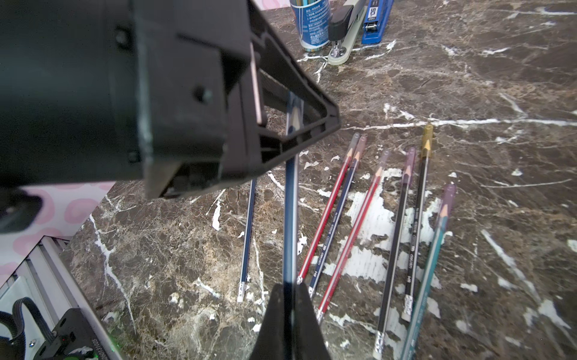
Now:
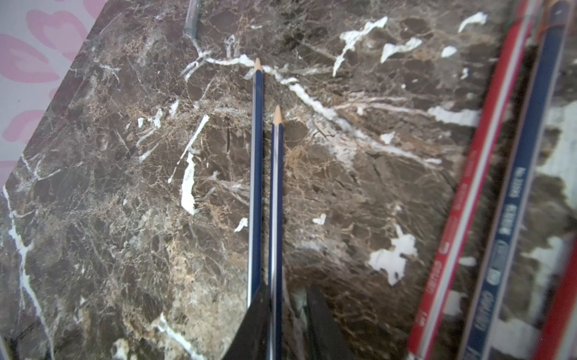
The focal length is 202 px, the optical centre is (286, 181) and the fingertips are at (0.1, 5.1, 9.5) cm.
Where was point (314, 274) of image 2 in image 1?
[270, 253]
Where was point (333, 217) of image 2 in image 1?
[279, 230]
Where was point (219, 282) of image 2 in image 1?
[229, 260]
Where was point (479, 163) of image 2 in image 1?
[328, 211]
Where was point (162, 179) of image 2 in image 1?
[202, 213]
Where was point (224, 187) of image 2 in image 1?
[234, 217]
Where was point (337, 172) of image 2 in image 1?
[284, 212]
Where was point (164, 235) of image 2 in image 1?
[202, 240]
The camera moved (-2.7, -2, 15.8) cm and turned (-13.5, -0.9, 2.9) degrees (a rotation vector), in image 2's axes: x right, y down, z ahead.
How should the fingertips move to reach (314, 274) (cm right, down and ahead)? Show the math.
Same point in image 1: (270, 253)
Lens distortion: small
Corrected for the turn = (270, 253) rotated by (13.5, 0.9, -2.9) degrees = (276, 203)
Shift in y = 203 - 274 = -71 px
Pixels from centre = 203 - 181 = 22 px
Depth = (focal length * move down - pixels from centre * move ahead) / shift = (202 * (-2) - 22 * 15.8) / (-71) = (-404 - 347.6) / (-71) = -751.6 / (-71) = 10.6 cm
Right of the camera: about 1.5 cm
Down from the camera: about 4.6 cm
From the fingertips = (right, down, depth) - fingertips = (1.5, 4.6, 10.6) - (0.1, 5.1, 9.5) = (1.4, -0.5, 1.1) cm
If I closed now, would that point be between the fingertips? maybe
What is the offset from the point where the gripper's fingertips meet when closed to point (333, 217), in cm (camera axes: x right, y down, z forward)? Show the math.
Same point in image 1: (279, 230)
Lens distortion: small
Corrected for the turn = (279, 230) rotated by (13.5, 0.9, -2.9) degrees = (284, 182)
Shift in x = 284 - 333 = -49 px
Pixels from centre = 284 - 286 = -2 px
Depth = (focal length * move right - pixels from centre * move ahead) / shift = (202 * (-2.7) - (-2) * 15.8) / (-49) = (-545.4 - (-31.6)) / (-49) = -513.8 / (-49) = 10.5 cm
Right of the camera = (x - centre x) * depth / focal length = (333 - 286) * 10.5 / 202 = 2.4 cm
Down from the camera = (y - centre y) * depth / focal length = (217 - 181) * 10.5 / 202 = 1.9 cm
From the fingertips = (right, down, depth) - fingertips = (2.4, 1.9, 10.5) - (0.1, 5.1, 9.5) = (2.3, -3.2, 1.0) cm
If I closed now, would that point be between the fingertips? no
